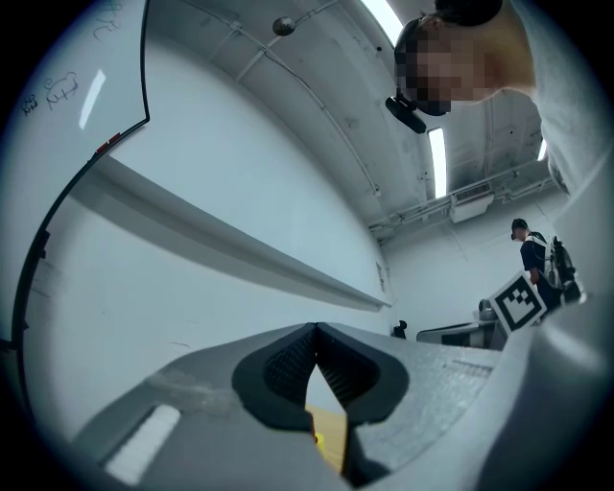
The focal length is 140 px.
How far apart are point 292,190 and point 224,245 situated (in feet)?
2.074

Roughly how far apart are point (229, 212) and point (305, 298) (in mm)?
751

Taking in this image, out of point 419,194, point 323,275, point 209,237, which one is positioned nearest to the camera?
point 209,237

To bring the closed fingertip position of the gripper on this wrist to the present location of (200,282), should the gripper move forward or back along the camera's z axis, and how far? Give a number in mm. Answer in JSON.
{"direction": "forward", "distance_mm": 414}

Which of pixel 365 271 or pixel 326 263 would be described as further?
pixel 365 271

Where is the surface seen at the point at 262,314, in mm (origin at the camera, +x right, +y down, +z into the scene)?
(-259, 342, 714)

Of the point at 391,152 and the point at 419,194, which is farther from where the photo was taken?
the point at 419,194

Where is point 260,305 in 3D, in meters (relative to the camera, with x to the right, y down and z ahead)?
(-0.271, 0.297, 0.725)

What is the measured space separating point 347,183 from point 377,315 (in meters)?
2.225

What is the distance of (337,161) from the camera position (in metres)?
1.810

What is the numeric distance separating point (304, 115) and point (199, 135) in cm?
135.6

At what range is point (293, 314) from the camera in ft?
2.885

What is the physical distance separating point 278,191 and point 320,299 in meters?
0.887

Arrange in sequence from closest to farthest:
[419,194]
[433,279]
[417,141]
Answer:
1. [417,141]
2. [419,194]
3. [433,279]

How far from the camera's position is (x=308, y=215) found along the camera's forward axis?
1.097 metres

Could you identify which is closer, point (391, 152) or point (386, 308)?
point (391, 152)

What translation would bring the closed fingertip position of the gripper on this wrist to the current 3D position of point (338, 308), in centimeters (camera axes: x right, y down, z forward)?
(25.3, 50.7, 121.3)

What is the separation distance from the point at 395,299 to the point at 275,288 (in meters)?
2.957

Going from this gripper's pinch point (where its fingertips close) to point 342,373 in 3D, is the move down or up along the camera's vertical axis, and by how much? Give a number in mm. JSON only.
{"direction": "down", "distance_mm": 26}

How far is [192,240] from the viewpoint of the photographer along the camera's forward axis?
545 mm

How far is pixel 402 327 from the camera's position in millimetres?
2291

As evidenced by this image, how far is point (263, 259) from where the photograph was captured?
83.5 centimetres

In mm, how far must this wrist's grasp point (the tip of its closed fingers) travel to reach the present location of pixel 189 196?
628

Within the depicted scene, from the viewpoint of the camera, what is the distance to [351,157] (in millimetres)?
1752

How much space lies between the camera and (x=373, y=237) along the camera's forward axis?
9.996ft

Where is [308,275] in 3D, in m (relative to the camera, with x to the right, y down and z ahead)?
(-0.019, 0.191, 1.064)

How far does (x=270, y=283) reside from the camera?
2.698ft
